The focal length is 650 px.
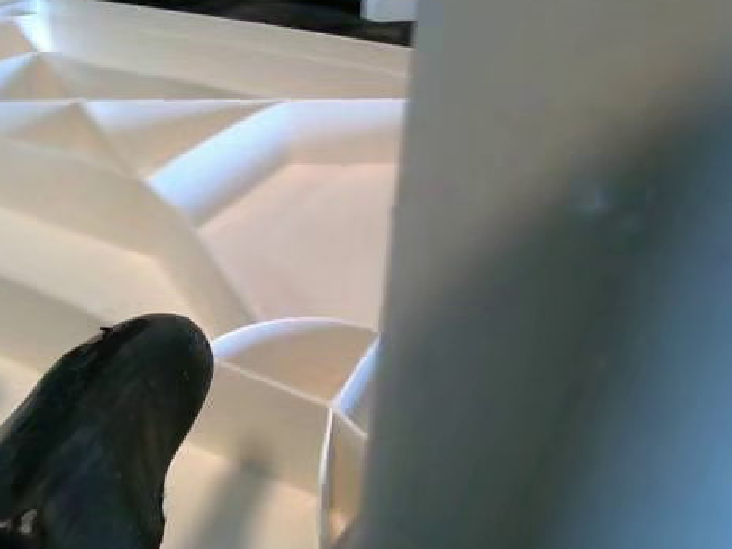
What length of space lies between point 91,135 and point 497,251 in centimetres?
27.3

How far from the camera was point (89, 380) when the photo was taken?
0.232ft

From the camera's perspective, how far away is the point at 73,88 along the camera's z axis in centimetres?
32.8

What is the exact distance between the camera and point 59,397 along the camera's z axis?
68 millimetres

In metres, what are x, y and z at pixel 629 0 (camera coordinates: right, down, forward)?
(0.014, -0.015, 0.035)

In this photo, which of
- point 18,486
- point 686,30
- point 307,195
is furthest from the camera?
point 307,195

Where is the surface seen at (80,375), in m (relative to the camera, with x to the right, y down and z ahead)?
(-0.033, 0.011, 0.072)

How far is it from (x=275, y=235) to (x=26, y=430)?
0.591ft

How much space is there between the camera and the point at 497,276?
0.04m

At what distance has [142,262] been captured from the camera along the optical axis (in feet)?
0.73

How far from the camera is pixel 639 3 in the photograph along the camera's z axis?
0.04m

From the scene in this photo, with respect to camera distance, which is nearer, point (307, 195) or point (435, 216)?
point (435, 216)

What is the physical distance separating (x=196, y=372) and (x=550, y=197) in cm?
6.3

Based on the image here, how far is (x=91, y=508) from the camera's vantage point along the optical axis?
0.06 meters

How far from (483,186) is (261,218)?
0.718 feet

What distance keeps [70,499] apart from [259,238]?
0.594 ft

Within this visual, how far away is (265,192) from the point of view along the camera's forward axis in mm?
275

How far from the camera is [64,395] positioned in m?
0.07

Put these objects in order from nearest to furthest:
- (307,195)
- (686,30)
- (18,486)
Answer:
(686,30)
(18,486)
(307,195)

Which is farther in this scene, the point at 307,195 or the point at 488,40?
the point at 307,195

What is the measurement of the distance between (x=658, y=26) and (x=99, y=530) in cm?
6.5

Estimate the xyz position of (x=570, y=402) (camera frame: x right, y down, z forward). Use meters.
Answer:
(0.013, 0.008, 0.043)
